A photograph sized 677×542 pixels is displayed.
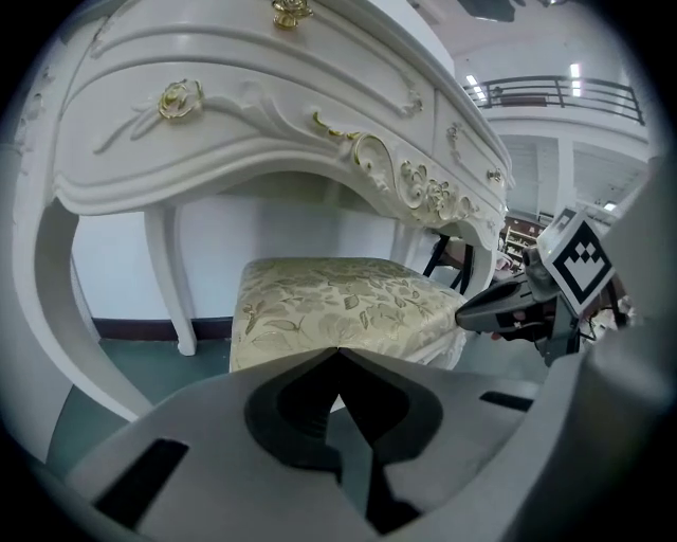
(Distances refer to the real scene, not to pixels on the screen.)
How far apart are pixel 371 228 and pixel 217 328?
77.3 cm

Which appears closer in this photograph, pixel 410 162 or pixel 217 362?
pixel 410 162

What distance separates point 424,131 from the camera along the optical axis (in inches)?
5.73

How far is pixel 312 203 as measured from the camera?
0.541 metres

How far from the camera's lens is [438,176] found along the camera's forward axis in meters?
0.172

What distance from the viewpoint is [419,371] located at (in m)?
0.071

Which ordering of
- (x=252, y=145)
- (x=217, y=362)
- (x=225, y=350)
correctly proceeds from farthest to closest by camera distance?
(x=225, y=350) → (x=217, y=362) → (x=252, y=145)

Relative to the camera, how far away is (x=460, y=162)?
18.9cm

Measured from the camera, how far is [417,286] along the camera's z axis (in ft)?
0.700

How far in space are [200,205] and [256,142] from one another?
0.484m

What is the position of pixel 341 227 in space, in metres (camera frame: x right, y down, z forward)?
(0.014, -0.176, 0.630)

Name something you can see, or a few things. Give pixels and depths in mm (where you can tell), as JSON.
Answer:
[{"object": "stool", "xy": [340, 301], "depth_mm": 150}, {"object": "white dressing table", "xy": [264, 115]}]

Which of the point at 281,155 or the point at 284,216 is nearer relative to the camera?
the point at 281,155

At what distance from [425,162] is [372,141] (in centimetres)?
8.8

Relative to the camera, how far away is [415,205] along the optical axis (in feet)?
0.548

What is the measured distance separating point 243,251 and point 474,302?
0.602 meters

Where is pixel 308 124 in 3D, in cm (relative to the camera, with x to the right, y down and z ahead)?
(-2.0, -10.0, 8.6)

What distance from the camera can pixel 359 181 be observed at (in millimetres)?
131
